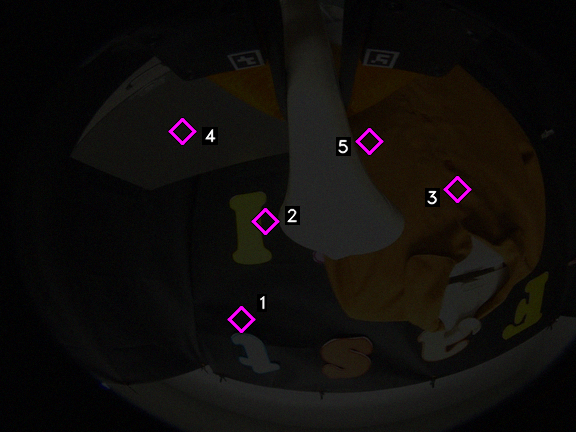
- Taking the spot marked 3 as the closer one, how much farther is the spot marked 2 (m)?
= 0.631
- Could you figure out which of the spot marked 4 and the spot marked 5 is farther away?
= spot marked 4
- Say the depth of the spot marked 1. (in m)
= 0.811
